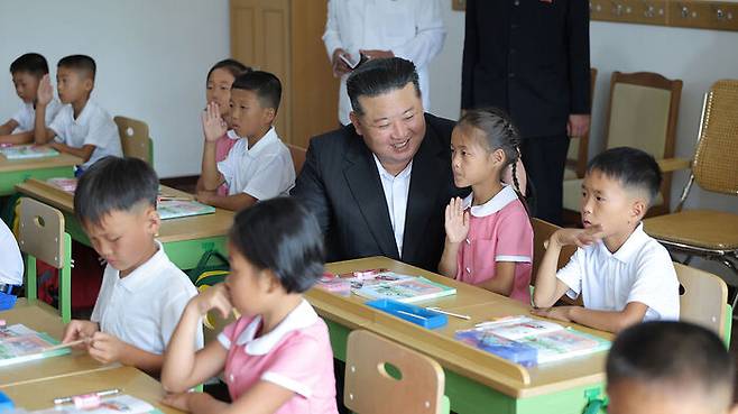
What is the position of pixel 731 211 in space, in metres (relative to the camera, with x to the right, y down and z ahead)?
(1.65, 0.02, 5.20)

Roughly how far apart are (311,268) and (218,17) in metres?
6.05

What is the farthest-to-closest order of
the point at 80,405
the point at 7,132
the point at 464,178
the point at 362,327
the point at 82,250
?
the point at 7,132 > the point at 82,250 > the point at 464,178 > the point at 362,327 > the point at 80,405

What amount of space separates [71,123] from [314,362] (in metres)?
4.10

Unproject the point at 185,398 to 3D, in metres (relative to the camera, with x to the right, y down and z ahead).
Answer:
(-0.34, 0.36, 2.13)

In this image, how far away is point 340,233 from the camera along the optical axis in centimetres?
348

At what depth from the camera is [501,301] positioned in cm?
285

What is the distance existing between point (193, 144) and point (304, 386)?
604 cm

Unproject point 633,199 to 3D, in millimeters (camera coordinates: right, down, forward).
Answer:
(645, -19, 2785)

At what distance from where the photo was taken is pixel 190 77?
7824 millimetres

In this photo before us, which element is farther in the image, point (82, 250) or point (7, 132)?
point (7, 132)

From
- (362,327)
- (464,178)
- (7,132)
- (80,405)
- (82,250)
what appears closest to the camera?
(80,405)

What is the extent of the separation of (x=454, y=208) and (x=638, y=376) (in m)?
1.77

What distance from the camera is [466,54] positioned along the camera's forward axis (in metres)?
5.16

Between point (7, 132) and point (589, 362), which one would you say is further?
point (7, 132)

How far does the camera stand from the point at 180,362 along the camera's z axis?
2.18m

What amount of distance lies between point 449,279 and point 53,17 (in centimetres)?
497

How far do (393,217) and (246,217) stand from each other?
144 centimetres

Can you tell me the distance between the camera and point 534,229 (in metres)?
3.35

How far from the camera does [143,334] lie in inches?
99.2

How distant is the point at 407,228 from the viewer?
3.41 metres

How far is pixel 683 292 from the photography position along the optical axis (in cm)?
286

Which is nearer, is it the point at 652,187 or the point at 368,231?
the point at 652,187
